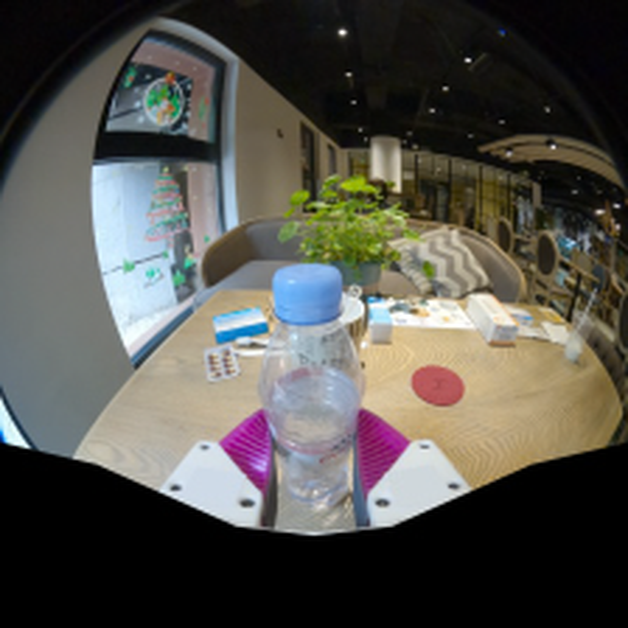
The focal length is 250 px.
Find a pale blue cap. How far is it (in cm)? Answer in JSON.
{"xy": [309, 292], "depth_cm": 8.8}
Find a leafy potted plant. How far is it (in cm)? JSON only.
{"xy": [351, 225], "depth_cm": 46.7}
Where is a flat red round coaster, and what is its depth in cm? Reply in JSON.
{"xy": [438, 385], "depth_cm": 32.8}
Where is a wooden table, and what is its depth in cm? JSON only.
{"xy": [169, 393], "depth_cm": 31.4}
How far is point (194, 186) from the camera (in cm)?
130.3
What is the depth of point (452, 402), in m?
0.29
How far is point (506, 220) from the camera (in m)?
2.04
